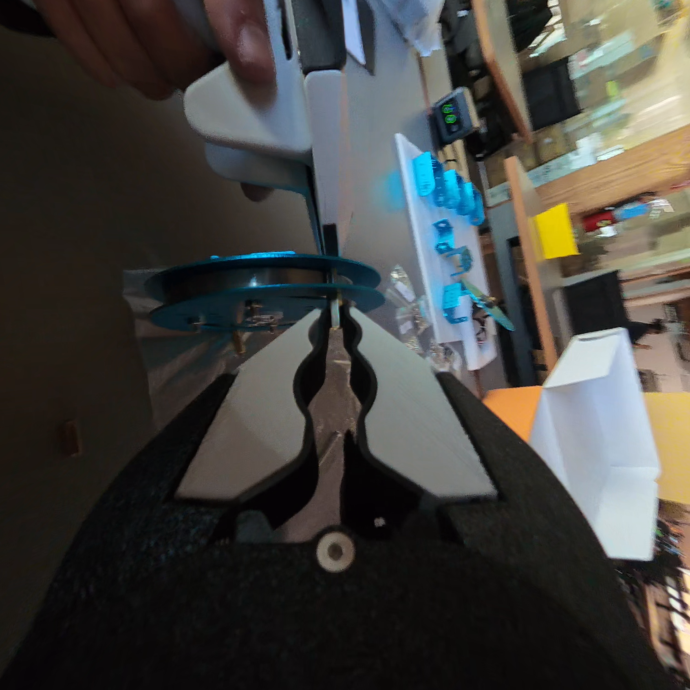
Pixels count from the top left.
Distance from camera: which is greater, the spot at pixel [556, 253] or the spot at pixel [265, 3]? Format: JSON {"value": "spot at pixel [556, 253]"}
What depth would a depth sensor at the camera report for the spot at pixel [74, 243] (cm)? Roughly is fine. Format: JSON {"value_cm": 16}
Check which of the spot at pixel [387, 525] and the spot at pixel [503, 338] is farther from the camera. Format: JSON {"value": "spot at pixel [503, 338]"}
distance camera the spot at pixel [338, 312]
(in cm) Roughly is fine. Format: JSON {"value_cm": 14}
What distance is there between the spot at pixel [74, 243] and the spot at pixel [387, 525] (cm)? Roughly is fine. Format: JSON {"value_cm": 31}
